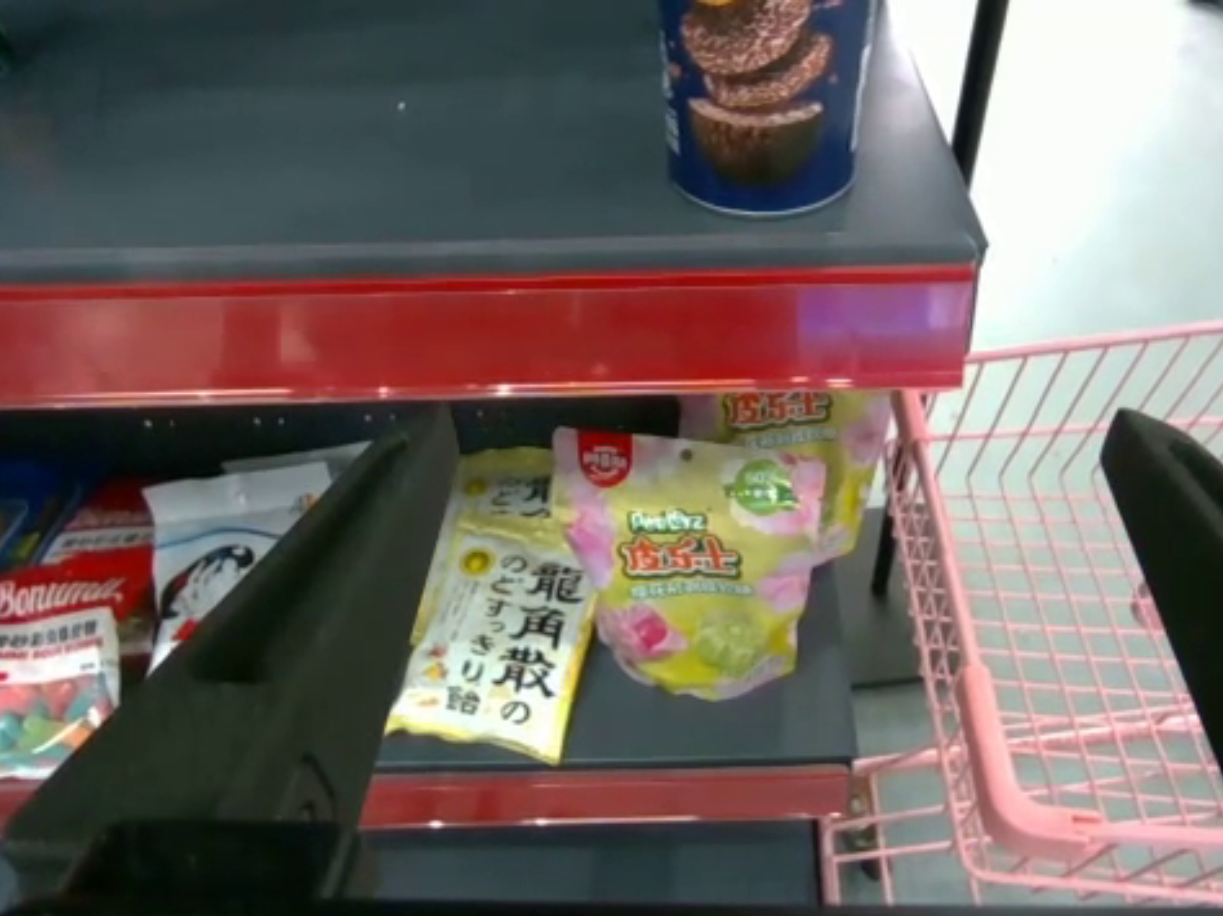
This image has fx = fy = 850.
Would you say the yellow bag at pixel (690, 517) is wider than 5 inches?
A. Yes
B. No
A.
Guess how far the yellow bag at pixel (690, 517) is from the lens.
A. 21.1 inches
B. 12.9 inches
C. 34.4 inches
A.
